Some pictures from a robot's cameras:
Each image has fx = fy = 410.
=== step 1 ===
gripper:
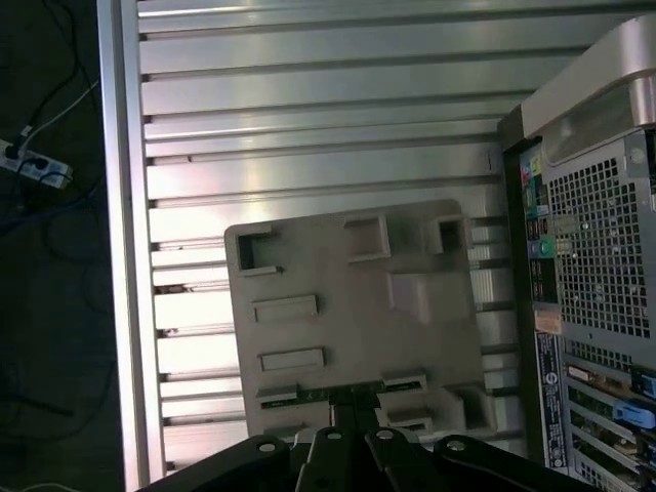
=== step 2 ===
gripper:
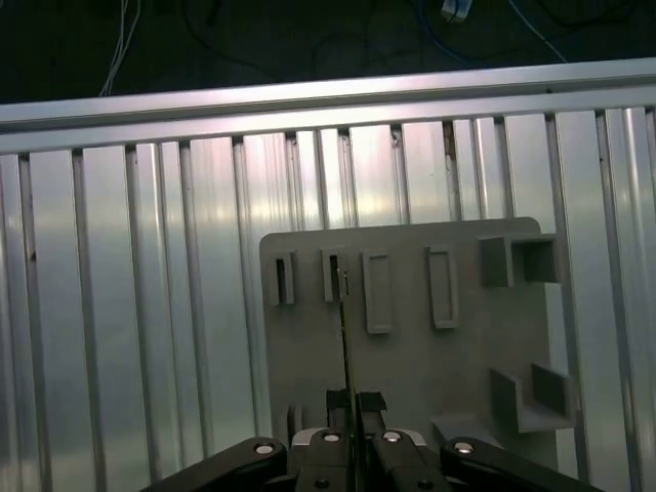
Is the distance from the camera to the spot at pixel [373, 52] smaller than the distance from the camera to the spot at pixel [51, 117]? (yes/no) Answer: no
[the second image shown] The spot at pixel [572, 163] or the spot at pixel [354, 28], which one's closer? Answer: spot at pixel [572, 163]
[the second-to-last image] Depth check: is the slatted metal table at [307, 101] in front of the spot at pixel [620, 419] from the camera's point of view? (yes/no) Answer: no
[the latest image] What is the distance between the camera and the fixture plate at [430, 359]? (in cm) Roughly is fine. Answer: 29
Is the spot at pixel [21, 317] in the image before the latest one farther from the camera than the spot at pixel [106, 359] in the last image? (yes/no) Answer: yes
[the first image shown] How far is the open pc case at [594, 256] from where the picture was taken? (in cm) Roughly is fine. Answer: 27
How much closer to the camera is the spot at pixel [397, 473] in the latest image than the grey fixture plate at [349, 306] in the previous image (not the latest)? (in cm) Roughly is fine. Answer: 27
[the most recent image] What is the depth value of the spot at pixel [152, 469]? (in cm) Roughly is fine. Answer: 29
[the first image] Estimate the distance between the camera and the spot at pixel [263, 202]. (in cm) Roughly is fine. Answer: 37
